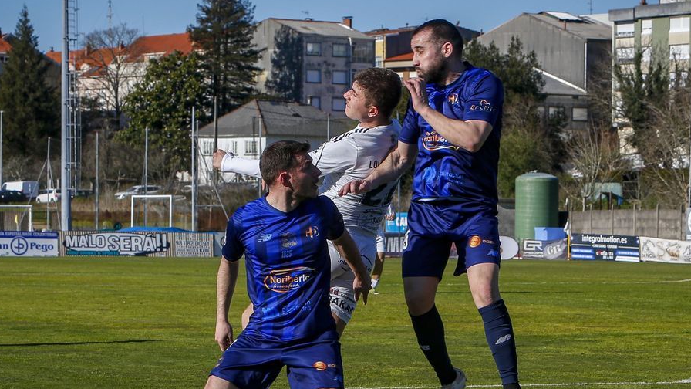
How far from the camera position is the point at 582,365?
1435 centimetres

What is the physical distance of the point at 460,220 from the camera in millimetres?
7949

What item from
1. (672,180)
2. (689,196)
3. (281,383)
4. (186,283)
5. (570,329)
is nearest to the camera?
(281,383)

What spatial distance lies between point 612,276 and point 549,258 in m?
16.4

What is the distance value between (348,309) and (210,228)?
189 ft

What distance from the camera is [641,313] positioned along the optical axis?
22.9 meters

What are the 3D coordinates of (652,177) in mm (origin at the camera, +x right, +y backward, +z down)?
(19376, -73596, -1047)

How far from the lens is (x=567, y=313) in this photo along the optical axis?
22.9m

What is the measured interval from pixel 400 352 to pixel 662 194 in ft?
190

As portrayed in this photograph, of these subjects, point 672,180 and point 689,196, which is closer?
point 689,196

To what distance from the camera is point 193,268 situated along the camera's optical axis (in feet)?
140

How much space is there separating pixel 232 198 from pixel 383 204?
197ft

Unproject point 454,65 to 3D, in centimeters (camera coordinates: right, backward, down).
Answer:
(75, -807, -89)

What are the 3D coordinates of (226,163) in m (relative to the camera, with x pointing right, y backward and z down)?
(-0.83, -8.16, -0.22)

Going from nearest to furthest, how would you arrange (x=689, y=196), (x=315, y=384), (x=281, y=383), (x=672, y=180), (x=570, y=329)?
(x=315, y=384) → (x=281, y=383) → (x=570, y=329) → (x=689, y=196) → (x=672, y=180)

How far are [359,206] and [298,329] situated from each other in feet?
6.42

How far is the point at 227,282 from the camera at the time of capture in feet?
22.5

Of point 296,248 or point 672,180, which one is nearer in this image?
point 296,248

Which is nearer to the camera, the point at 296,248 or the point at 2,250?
the point at 296,248

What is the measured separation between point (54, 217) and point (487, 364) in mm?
60505

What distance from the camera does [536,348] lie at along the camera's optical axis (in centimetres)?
1650

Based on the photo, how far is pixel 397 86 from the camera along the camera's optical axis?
8362mm

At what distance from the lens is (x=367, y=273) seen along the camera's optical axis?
7.65 metres
